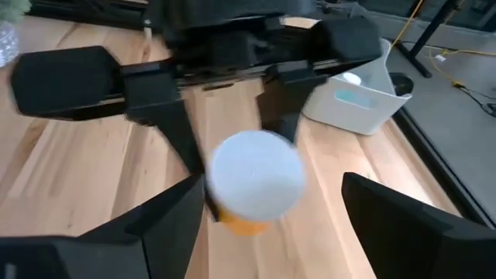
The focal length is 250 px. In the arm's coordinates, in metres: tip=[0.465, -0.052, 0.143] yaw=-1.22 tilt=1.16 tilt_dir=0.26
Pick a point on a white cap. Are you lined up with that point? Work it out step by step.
White cap: pixel (256, 171)
Spot straight below the gripper: (277, 182)
Gap right in the image ≈ -0.010 m
Gap up in the image ≈ 0.004 m
Image right, in the arm's axes = (cos(yaw), sin(yaw)) = (cos(-1.22), sin(-1.22)) = (0.344, -0.939)
Image up, in the arm's axes = (-sin(yaw), cos(yaw)) = (0.939, 0.344)
Move = gap right * image right + gap up * image up = -0.010 * (0.344, -0.939) + 0.004 * (0.939, 0.344) = (0.000, 0.011) m
New position = tip + move = (0.465, -0.052) + (0.000, 0.011) = (0.465, -0.041) m
Distance to move = sqrt(0.000^2 + 0.011^2) = 0.011 m
Lined up (within 0.02 m)? 0.011 < 0.02, so yes
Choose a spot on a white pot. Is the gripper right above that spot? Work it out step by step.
White pot: pixel (9, 39)
Spot straight below the gripper: (277, 182)
Gap right in the image ≈ -0.296 m
Gap up in the image ≈ 0.239 m
Image right, in the arm's axes = (cos(yaw), sin(yaw)) = (cos(-1.22), sin(-1.22)) = (0.344, -0.939)
Image up, in the arm's axes = (-sin(yaw), cos(yaw)) = (0.939, 0.344)
Move = gap right * image right + gap up * image up = -0.296 * (0.344, -0.939) + 0.239 * (0.939, 0.344) = (0.123, 0.360) m
New position = tip + move = (0.465, -0.052) + (0.123, 0.360) = (0.588, 0.308) m
Distance to move = sqrt(0.123^2 + 0.360^2) = 0.380 m
Lined up (within 0.02 m)? 0.380 >= 0.02, so no
